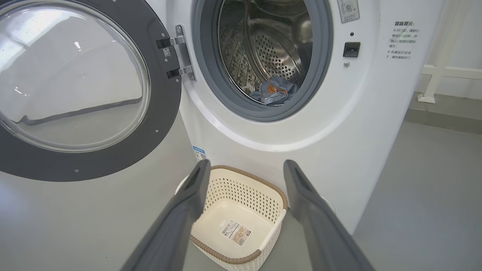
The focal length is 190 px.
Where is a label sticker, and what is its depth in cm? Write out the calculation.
Position in the image: (235, 230)
Edge pixels: (225, 225), (246, 238)
Span in the image = √((246 − 225)² + (238 − 225)²) = 25 px
True span ≈ 7.1 cm
Distance = focal length × true span ÷ span in the image = 190 × 7.1 ÷ 25 = 54.0 cm
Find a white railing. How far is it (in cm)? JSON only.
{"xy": [435, 70], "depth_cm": 79.2}
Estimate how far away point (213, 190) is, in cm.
59.7
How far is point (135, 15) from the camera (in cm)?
37.4
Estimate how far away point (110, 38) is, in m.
0.359
